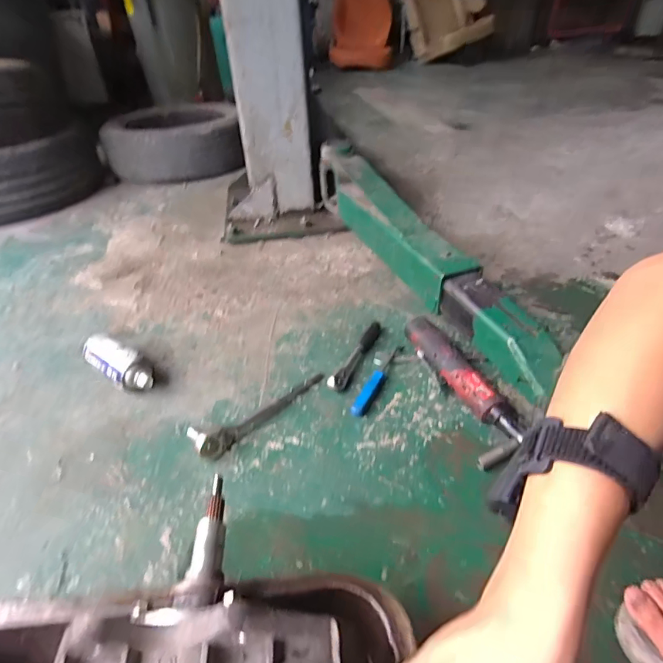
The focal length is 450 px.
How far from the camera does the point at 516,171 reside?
5.058 feet

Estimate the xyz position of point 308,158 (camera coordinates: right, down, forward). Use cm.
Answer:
(-6.3, -47.1, 123.0)

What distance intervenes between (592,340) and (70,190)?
5.627ft

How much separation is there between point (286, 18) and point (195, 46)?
141.8 centimetres

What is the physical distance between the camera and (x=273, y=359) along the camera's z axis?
84.9cm

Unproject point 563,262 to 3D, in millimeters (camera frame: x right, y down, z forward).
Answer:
(538, -160, 1045)

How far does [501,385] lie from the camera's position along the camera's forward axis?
29.85 inches

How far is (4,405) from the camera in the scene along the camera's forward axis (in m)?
0.796

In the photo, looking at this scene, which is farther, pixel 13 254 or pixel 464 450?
pixel 13 254

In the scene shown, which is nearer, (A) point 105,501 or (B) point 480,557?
(B) point 480,557

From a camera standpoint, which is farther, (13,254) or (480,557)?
(13,254)

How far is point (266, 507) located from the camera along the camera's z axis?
1.967ft

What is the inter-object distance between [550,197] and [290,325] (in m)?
0.969

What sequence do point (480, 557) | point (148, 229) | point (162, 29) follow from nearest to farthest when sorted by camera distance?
point (480, 557) → point (148, 229) → point (162, 29)

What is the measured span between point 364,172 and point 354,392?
62.1 cm

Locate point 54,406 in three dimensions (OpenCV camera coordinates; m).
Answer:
(-0.473, 0.129, 0.771)

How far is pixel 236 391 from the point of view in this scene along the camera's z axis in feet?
2.578

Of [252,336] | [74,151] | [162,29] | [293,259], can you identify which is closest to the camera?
[252,336]

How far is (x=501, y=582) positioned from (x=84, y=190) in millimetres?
1775

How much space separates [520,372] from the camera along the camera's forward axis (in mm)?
668

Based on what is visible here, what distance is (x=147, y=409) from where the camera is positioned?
0.758 metres

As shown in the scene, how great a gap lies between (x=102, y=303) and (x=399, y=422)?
2.418 feet

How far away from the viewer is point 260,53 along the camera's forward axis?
1.037 metres
